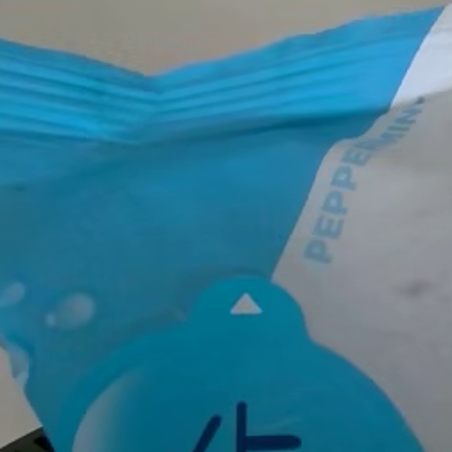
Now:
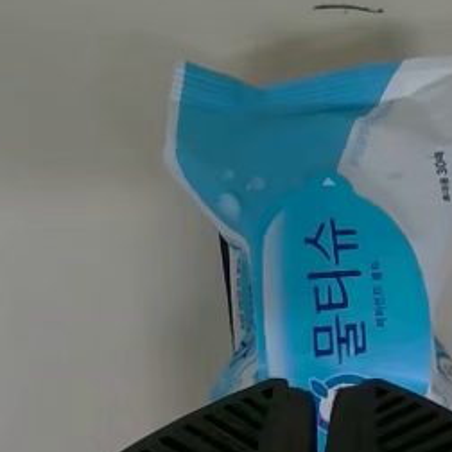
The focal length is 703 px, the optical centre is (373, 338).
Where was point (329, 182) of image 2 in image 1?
moved
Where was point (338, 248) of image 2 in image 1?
moved
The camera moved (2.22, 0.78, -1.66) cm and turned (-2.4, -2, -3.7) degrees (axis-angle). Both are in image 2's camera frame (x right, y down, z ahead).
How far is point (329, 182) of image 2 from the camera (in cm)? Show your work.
In image 1: it moved, so can't triangulate
Depth ~ 17.6 cm
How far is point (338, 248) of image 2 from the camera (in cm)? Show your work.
In image 1: it moved, so can't triangulate
Depth ~ 17.1 cm
